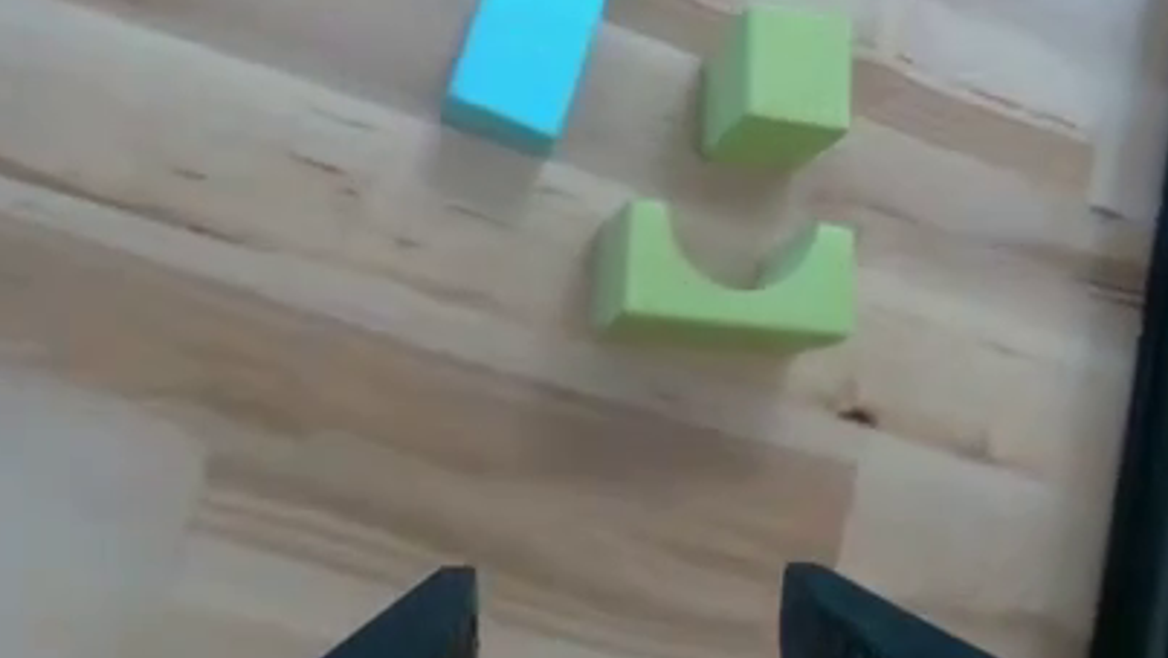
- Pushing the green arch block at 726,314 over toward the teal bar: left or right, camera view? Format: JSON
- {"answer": "left"}
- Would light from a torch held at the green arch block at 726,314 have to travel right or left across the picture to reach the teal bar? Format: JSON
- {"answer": "left"}
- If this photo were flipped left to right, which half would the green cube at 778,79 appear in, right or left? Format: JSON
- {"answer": "left"}
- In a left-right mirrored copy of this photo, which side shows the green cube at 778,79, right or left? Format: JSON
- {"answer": "left"}
